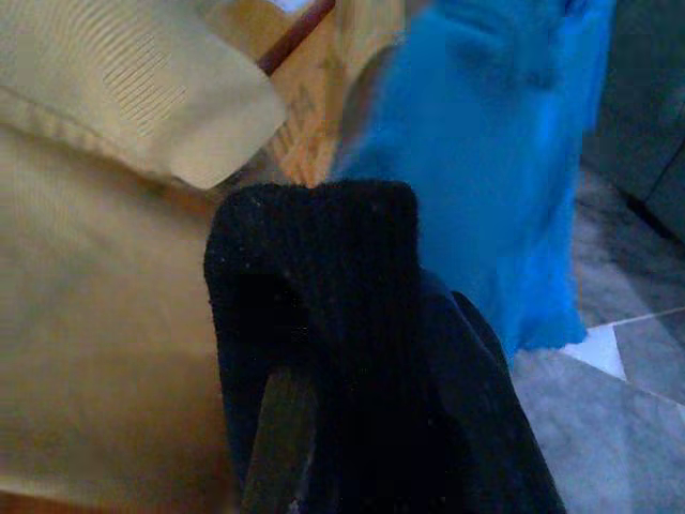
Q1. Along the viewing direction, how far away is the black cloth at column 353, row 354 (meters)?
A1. ~0.057 meters

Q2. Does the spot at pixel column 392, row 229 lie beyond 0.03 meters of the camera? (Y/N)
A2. Y

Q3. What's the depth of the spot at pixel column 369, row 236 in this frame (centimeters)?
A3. ~5.4 centimeters

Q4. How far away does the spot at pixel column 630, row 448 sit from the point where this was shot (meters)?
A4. ~0.641 meters

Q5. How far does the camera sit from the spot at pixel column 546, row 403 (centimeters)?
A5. ~69.5 centimeters

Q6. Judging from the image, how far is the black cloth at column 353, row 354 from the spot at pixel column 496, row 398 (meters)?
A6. ~0.022 meters

